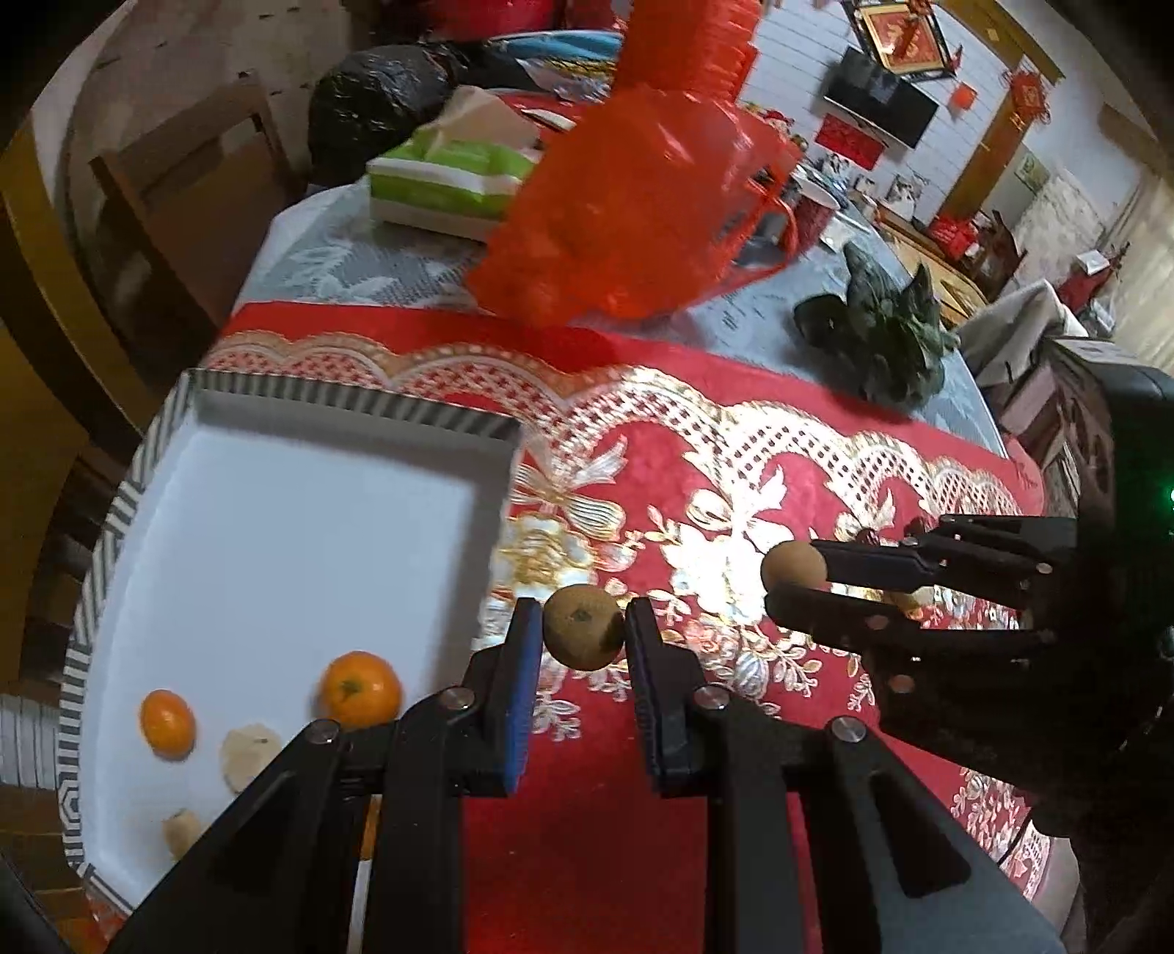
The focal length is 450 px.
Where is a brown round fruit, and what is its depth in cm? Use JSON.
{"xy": [580, 617], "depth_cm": 11.8}
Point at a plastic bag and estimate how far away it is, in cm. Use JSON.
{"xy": [637, 210], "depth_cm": 22.0}
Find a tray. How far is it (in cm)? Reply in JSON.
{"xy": [287, 525], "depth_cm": 19.7}
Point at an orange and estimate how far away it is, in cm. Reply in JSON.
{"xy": [360, 693], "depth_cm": 14.5}
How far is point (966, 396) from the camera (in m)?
0.403
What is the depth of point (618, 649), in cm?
12.0
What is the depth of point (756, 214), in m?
0.222
